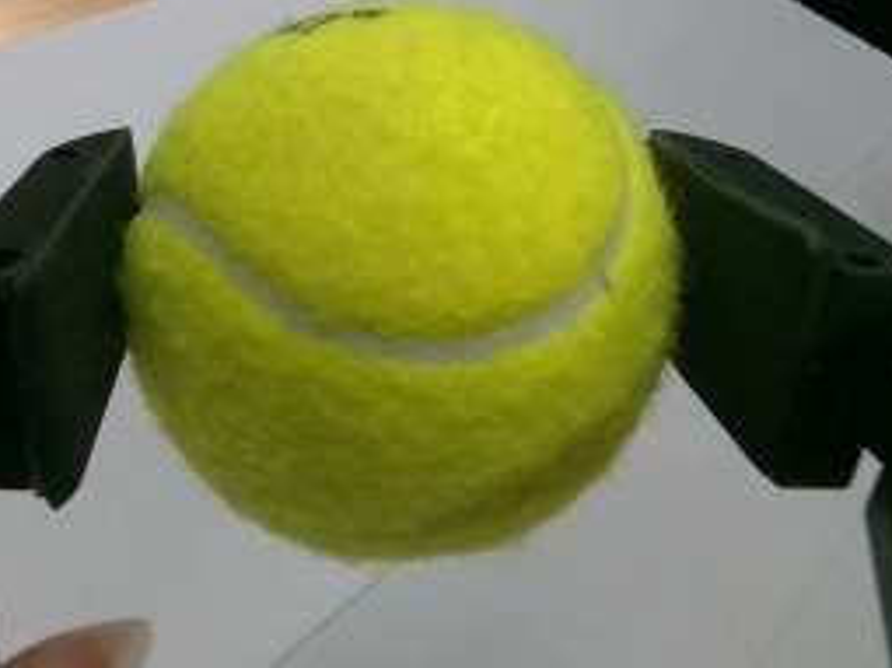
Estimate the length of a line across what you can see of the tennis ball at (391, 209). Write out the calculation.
Real span: about 5.3 cm
Edge pixels: (363, 9), (441, 553)
Span in pixels = sqrt((441 - 363)^2 + (553 - 9)^2) = 550 px
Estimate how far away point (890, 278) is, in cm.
7.1
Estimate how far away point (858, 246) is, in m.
0.074
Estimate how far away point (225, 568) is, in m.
0.229
